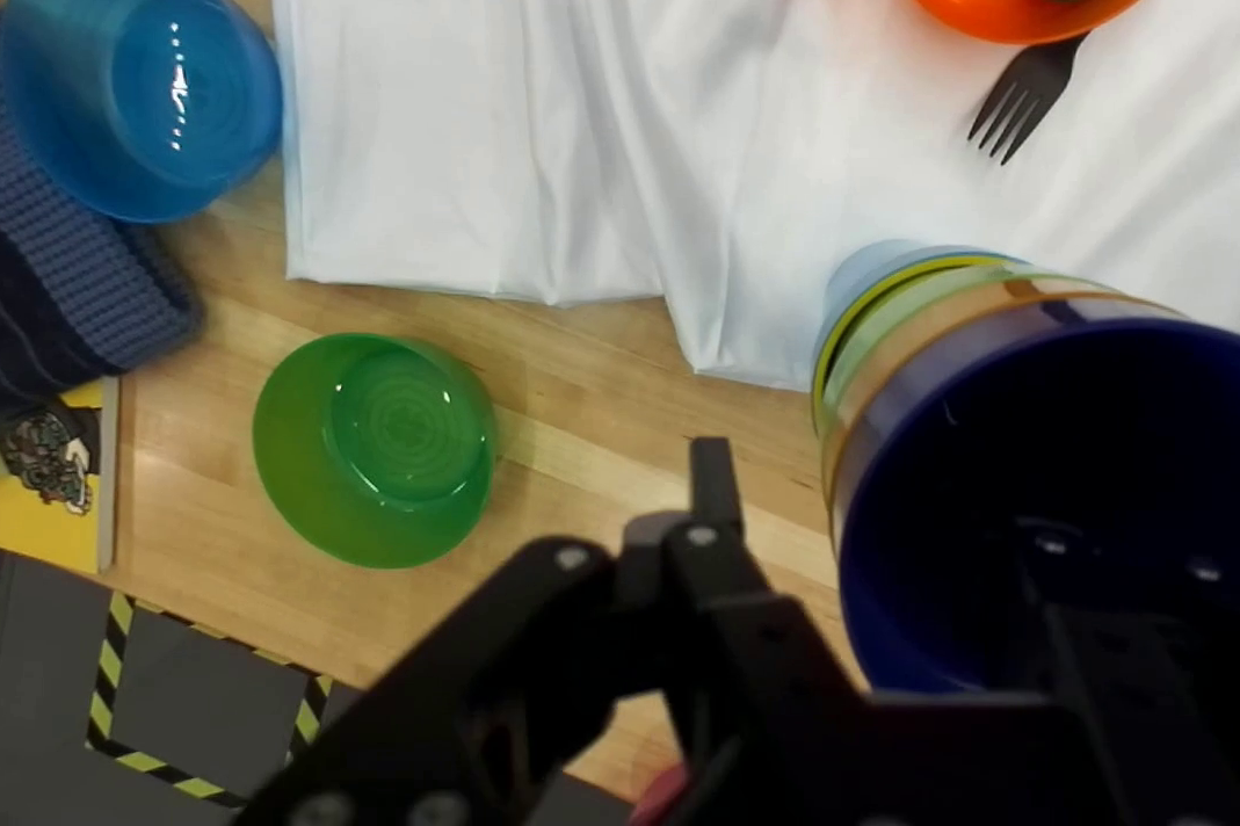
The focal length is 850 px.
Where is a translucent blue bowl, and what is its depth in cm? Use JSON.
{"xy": [147, 108], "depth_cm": 41.8}
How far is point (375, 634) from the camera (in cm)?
49.2
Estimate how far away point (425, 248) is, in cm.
41.5
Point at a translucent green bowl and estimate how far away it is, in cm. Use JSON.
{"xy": [385, 448], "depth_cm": 45.4}
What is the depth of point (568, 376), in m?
0.431
